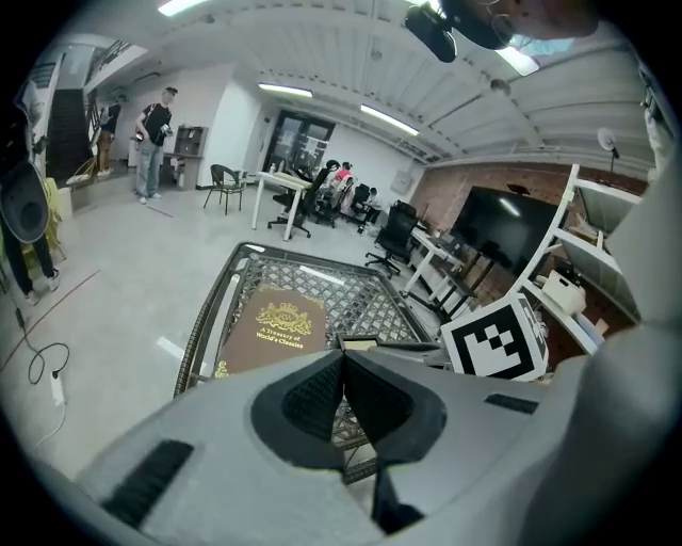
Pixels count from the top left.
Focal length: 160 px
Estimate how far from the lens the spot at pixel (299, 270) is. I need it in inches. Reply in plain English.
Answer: I'd say 20.7 inches.
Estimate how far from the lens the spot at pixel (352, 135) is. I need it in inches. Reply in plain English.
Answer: I'd say 153.7 inches.
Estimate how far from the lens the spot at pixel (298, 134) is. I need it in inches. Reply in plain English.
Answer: I'd say 154.2 inches.
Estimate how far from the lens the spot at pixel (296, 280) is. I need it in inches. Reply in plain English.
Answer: I'd say 18.7 inches.
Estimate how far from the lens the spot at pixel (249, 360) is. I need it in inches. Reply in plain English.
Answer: I'd say 7.5 inches.
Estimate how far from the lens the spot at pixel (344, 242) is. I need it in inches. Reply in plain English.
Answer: I'd say 116.6 inches.
